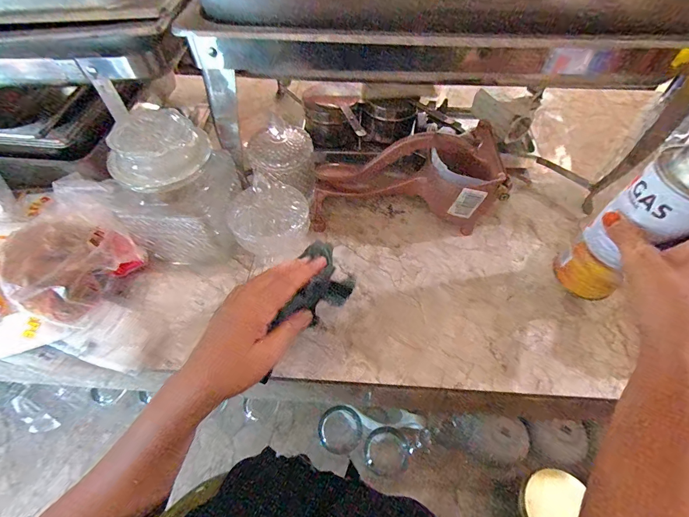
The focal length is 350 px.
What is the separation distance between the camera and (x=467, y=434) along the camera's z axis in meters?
0.565

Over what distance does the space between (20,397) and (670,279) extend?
0.870 m

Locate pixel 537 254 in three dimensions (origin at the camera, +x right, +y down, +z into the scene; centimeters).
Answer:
(25.5, -0.6, 46.3)

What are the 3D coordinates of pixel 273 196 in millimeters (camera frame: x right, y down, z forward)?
(-81, -71, 401)

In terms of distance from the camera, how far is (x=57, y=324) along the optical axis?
369mm

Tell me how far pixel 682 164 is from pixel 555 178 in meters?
0.272

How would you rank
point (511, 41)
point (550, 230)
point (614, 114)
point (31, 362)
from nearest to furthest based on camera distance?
1. point (511, 41)
2. point (31, 362)
3. point (550, 230)
4. point (614, 114)

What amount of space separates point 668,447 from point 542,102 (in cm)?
60.1

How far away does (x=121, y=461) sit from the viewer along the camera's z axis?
0.957 feet

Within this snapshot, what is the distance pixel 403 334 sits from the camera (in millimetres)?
395

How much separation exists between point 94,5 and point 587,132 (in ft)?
2.460

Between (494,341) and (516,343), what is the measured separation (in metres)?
0.026

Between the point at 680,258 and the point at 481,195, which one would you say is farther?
the point at 481,195

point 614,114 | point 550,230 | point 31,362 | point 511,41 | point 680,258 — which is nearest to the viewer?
point 680,258

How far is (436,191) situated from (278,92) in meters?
0.386

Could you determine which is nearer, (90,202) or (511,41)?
(511,41)

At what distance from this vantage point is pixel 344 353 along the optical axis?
384mm

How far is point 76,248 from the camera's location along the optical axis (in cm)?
38.4

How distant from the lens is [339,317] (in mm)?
406

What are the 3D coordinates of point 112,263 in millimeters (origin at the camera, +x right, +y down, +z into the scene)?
(-260, 6, 391)

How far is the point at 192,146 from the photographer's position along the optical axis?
0.359 m

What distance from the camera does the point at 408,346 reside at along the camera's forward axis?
38.5cm

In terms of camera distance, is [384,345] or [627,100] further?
[627,100]
